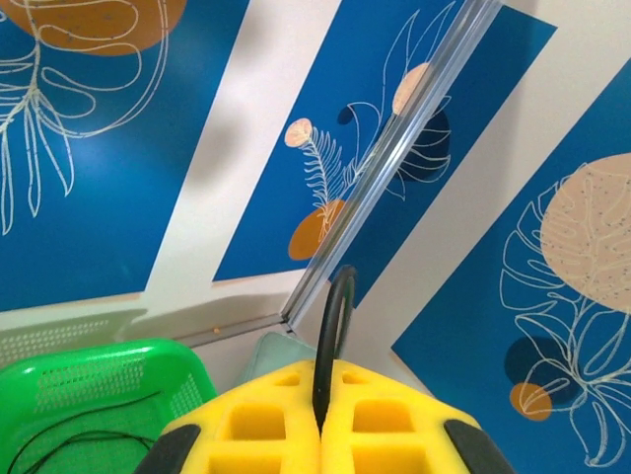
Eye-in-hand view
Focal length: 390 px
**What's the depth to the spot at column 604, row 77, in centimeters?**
55.1 centimeters

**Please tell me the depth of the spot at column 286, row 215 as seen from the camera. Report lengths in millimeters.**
711 millimeters

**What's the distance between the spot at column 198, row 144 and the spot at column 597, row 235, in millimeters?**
580 millimeters

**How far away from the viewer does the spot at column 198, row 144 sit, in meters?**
0.494 meters

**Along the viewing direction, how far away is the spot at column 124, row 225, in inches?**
19.8 inches

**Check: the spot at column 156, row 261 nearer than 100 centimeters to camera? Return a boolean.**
True

